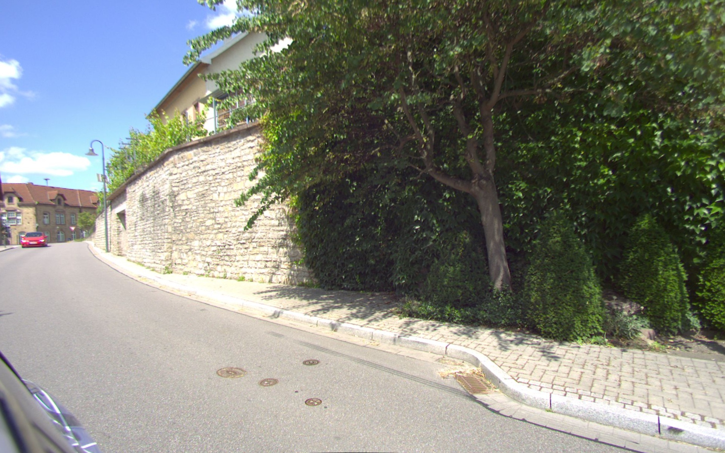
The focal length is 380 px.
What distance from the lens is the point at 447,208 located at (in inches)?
250

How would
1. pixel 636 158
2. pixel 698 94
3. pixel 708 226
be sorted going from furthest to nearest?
pixel 636 158 → pixel 708 226 → pixel 698 94

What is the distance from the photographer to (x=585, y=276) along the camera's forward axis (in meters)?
4.45

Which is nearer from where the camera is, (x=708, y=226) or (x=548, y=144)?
(x=708, y=226)

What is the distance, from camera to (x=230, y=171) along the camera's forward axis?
414 inches

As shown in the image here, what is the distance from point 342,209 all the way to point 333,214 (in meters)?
0.21

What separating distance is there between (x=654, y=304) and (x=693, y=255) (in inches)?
44.5

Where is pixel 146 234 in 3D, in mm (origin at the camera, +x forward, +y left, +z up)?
(14673, 8197, -335)

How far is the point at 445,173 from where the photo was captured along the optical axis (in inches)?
232

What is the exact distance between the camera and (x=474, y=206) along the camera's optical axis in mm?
6698

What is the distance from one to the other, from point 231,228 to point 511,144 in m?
7.46

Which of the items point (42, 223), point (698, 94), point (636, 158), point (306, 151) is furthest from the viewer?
point (42, 223)

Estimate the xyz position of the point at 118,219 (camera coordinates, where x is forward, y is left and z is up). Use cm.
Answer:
(2287, 1449, 35)

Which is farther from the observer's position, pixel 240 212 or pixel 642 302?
pixel 240 212

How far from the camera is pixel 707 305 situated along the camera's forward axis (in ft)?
15.9

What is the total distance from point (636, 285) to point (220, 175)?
984cm

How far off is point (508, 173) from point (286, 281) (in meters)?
5.46

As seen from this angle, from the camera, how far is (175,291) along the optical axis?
31.8 feet

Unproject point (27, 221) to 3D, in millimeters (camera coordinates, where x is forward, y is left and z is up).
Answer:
(77164, 67386, 761)

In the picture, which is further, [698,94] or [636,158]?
[636,158]

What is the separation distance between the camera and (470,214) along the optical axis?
6.23 m

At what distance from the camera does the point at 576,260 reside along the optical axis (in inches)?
180

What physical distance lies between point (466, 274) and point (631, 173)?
2.87 m
